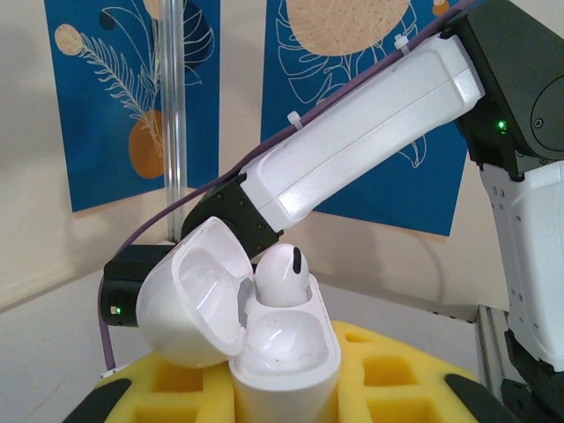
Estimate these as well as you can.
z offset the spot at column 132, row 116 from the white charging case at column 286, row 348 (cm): 68.9
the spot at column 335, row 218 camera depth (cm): 75.2
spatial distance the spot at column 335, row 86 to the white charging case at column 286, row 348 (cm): 68.1
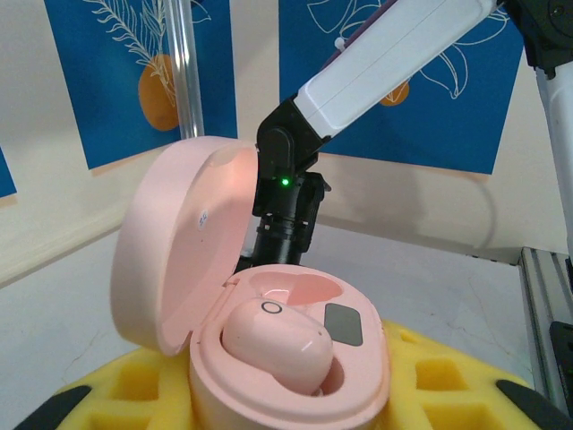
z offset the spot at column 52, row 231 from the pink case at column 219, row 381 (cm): 55.1
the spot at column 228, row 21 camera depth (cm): 72.4
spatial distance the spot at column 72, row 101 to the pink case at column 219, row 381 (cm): 68.9
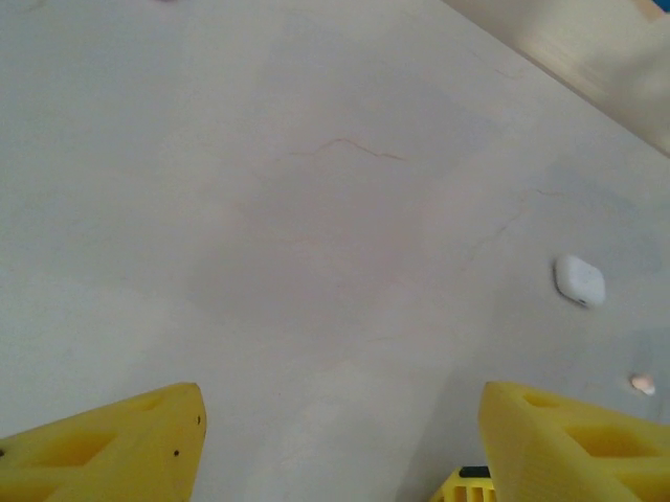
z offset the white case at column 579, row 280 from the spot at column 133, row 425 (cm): 33.1
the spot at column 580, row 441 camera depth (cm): 6.9
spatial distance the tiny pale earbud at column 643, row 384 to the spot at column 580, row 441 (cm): 45.2
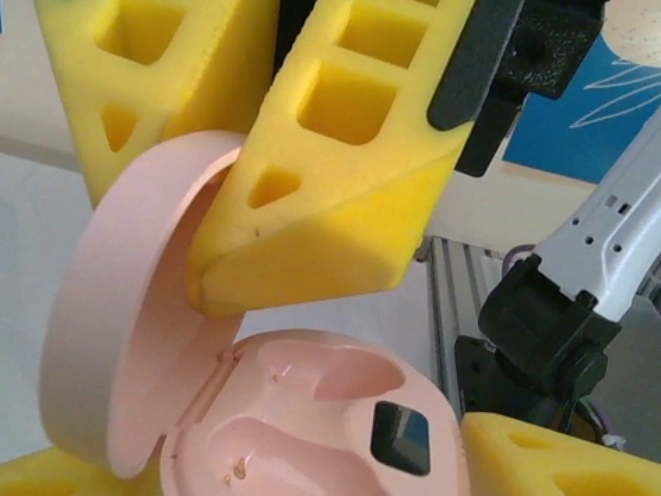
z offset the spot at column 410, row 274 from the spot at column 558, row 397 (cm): 25.5
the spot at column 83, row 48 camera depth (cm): 6.9
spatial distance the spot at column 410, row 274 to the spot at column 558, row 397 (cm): 27.5
